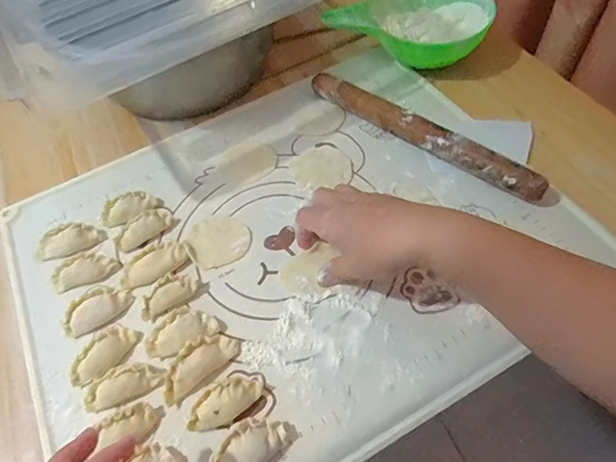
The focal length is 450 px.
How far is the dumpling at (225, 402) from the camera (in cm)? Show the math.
Opposite edges: (195, 431), (258, 375)
Actual span ≈ 6.5 cm
Span in the image = √((258 - 195)² + (431 - 375)²) = 84 px
Distance from the camera = focal length × actual span / span in the image = 450 × 6.5 / 84 = 34.8 cm
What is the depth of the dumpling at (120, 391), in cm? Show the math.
Opposite edges: (84, 405), (165, 370)
Actual span ≈ 7.0 cm
Span in the image = √((165 - 84)² + (405 - 370)²) = 88 px
Distance from the camera = focal length × actual span / span in the image = 450 × 7.0 / 88 = 35.8 cm
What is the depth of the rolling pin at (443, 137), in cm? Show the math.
Opposite edges: (313, 78), (545, 193)
Actual span ≈ 27.4 cm
Span in the image = √((545 - 313)² + (193 - 78)²) = 259 px
Distance from the camera = focal length × actual span / span in the image = 450 × 27.4 / 259 = 47.6 cm
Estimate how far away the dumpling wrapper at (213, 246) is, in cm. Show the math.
Opposite edges: (182, 241), (251, 241)
Actual span ≈ 6.7 cm
Span in the image = 251 - 182 = 69 px
Distance from the camera = focal length × actual span / span in the image = 450 × 6.7 / 69 = 43.7 cm
